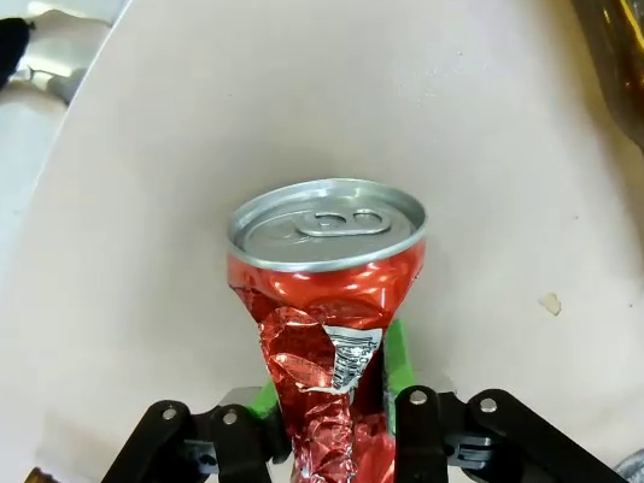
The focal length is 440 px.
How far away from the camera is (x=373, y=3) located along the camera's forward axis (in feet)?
0.40

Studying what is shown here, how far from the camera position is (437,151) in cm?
13.9

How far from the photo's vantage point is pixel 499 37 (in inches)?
4.89

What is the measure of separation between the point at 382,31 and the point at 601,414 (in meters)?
0.20

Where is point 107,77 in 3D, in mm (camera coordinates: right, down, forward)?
(-75, -57, 133)

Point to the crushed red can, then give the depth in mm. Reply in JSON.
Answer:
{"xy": [331, 306], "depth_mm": 107}

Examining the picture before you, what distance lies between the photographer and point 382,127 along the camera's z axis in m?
0.14

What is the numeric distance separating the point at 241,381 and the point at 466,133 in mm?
129

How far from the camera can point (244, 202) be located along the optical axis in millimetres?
147

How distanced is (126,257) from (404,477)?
0.13 metres

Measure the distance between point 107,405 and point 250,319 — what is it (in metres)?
0.09

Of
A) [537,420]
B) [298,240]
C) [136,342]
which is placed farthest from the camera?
[136,342]

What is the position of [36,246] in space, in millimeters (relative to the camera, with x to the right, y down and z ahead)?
(-120, 2, 157)

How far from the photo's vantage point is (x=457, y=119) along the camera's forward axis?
135mm

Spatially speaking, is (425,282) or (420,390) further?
(425,282)

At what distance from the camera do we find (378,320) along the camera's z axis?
0.11 meters

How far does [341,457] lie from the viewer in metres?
0.12

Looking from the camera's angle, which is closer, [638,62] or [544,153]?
[638,62]
